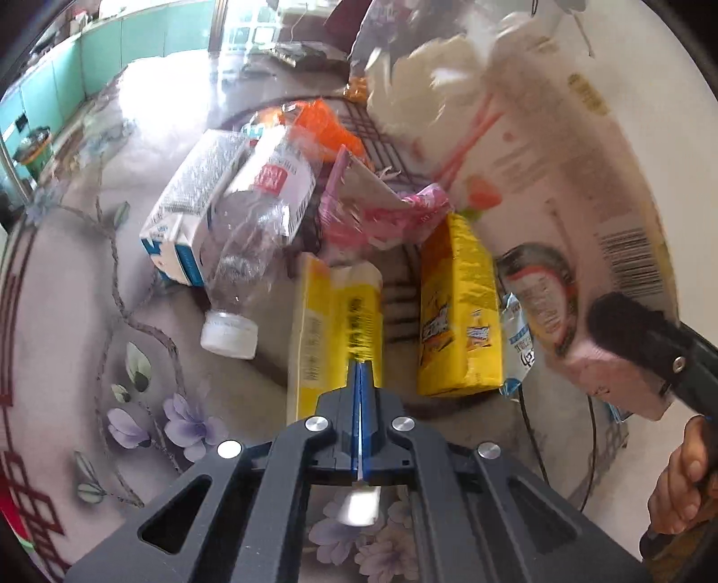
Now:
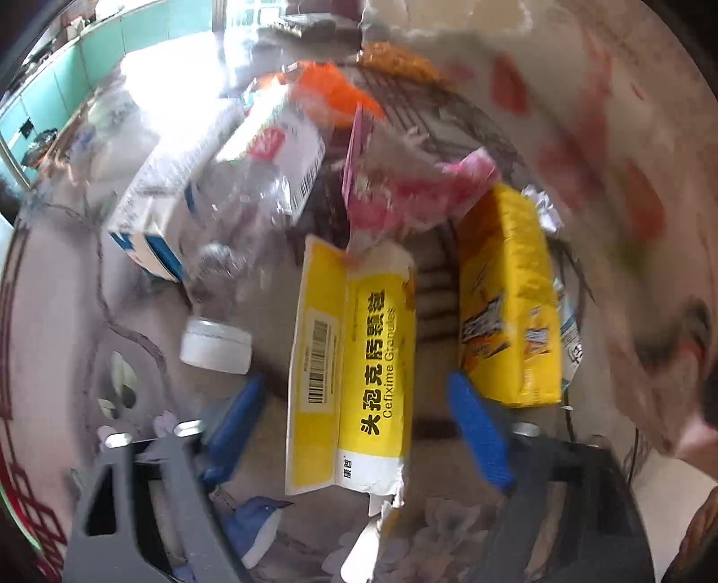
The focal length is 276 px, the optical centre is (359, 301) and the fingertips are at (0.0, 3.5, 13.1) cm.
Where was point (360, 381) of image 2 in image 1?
[344, 364]
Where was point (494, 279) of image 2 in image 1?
[444, 289]
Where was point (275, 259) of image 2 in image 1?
[276, 270]
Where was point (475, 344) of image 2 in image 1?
[430, 342]
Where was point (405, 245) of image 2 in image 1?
[375, 263]
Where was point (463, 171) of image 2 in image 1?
[420, 201]
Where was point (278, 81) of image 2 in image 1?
[278, 119]
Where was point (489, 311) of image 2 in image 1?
[440, 315]
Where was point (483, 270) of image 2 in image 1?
[438, 283]
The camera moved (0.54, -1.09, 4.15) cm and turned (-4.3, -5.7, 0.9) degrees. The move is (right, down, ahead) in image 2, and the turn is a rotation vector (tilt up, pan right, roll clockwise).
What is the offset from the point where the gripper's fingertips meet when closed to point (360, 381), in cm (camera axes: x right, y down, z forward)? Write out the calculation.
Match in image 1: (344, 364)
Lens distortion: small
With the camera's turn undone = (344, 364) rotated by (4.3, 5.7, -0.9) degrees = (372, 343)
Disparity in y = 343 - 381 = -38 px
Pixels from centre = 343 - 301 = 42 px
Depth = (focal length · move down - pixels from centre · move ahead) / disparity = (276 · (-1.09) - 42 · 4.15) / (-38) = (-300.84 - 174.3) / (-38) = -475.14 / (-38) = 12.5 cm
Right of the camera = (x - centre x) · depth / focal length = (360 - 359) · 12.5 / 276 = 0.0 cm
Down from the camera = (y - centre y) · depth / focal length = (381 - 301) · 12.5 / 276 = 3.6 cm
Offset = (right, down, depth) - fingertips = (0.0, 3.6, 12.5) - (0.0, 3.5, 13.1) = (0.0, 0.1, -0.6) cm
Would the fingertips close on that exact spot? yes
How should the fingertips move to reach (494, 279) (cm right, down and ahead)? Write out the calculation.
Match in image 1: (444, 289)
Lens distortion: too large to triangulate
Estimated depth ≈ 14.3 cm
Right of the camera ≈ 7.7 cm
Down from the camera ≈ -1.3 cm
Offset = (right, down, depth) - fingertips = (7.7, -1.3, 14.3) - (0.0, 3.5, 13.1) = (7.7, -4.8, 1.2) cm
Would the fingertips close on that exact spot? no
